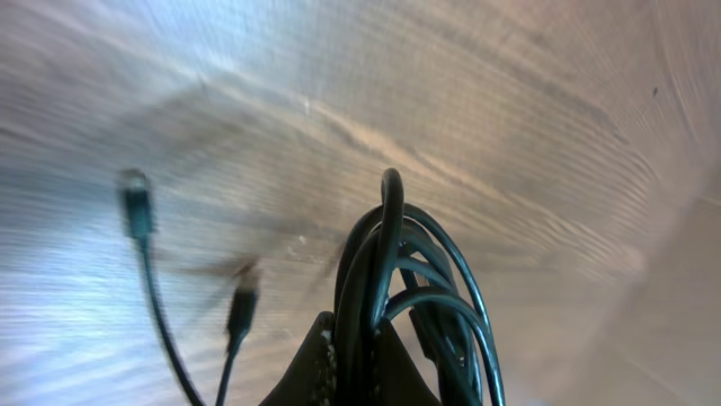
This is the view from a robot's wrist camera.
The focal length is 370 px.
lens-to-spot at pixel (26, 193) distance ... 6.1 inches
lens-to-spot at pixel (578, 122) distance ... 14.7 inches
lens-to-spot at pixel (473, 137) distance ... 11.6 inches
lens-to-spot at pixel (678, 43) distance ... 16.4 inches
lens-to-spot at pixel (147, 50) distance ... 6.1 inches
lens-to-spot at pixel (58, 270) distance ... 6.8 inches
